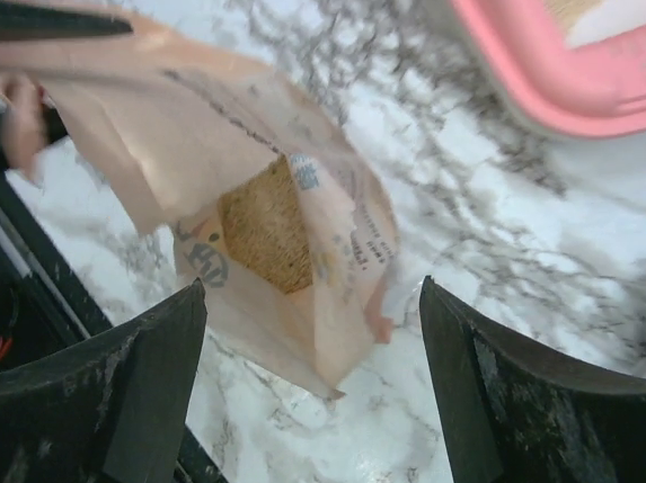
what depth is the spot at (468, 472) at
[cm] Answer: 9.9
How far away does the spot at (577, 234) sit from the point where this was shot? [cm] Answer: 36.5
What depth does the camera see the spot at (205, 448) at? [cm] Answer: 38.9
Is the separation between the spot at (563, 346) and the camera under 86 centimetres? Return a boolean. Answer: true
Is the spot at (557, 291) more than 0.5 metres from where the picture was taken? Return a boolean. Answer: false
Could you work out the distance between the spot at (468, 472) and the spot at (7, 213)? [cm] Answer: 53.2
